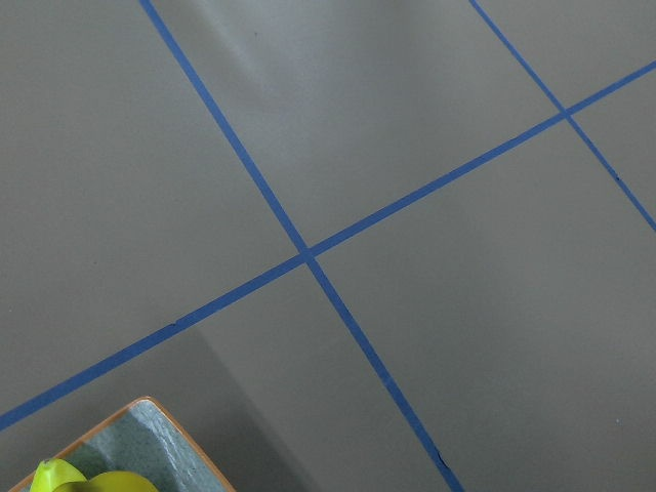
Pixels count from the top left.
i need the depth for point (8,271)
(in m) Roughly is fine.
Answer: 0.38m.
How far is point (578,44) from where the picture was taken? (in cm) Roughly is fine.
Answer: 66cm.
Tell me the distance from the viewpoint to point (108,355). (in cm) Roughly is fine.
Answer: 38cm.
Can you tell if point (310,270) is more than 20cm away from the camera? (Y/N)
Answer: Y.
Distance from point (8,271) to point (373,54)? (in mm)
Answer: 436mm.
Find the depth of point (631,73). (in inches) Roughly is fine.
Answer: 26in.
